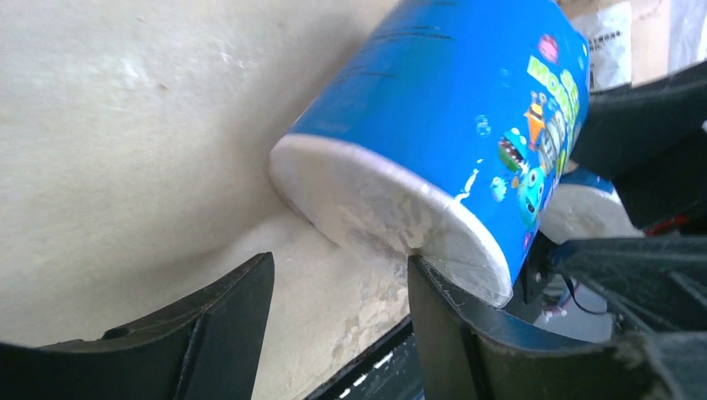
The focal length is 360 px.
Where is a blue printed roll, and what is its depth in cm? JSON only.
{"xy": [418, 158], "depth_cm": 10.5}
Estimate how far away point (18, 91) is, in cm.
11.2
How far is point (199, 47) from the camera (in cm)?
14.5
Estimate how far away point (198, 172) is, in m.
0.153
